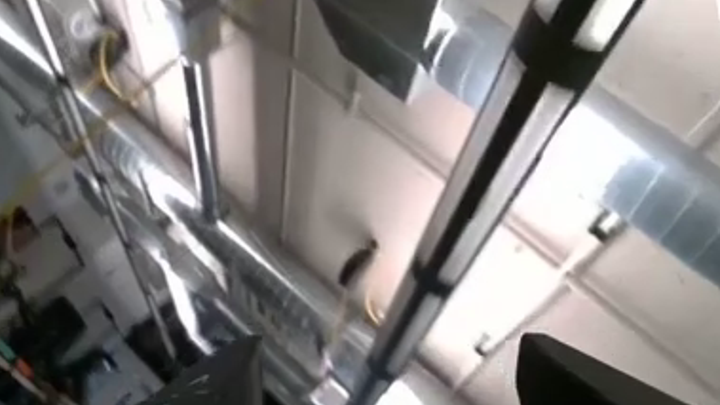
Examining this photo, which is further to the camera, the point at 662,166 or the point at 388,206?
the point at 388,206

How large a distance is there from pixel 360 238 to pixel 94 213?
2.68m

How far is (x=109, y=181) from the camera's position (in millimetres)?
5285

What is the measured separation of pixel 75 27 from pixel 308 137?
2152mm

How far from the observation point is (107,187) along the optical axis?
17.251 ft

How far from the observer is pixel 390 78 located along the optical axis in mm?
2350

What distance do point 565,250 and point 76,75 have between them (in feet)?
12.26

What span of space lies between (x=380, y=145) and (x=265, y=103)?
35.01 inches

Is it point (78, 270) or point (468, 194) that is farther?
point (78, 270)

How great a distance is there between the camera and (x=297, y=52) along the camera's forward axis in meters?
3.28

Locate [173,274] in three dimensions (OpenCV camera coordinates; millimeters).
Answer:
(-1649, 640, 5334)

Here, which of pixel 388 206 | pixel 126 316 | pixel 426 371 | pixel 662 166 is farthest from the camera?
pixel 126 316

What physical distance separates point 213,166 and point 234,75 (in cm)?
72.3

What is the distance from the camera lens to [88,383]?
15.703 ft

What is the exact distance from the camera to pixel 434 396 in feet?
13.37

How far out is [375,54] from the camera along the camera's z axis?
7.647 ft

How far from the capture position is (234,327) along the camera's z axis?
17.664 feet

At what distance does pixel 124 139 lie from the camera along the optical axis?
4.80 metres

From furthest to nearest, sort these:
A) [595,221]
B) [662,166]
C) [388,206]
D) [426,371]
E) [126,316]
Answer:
[126,316] → [426,371] → [388,206] → [595,221] → [662,166]

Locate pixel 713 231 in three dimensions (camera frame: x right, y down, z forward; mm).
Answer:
(947, 80, 1694)

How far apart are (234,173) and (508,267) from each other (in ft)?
7.18

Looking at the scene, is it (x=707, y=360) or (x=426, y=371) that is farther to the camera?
(x=426, y=371)

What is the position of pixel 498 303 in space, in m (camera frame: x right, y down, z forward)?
(0.759, 0.558, 3.393)
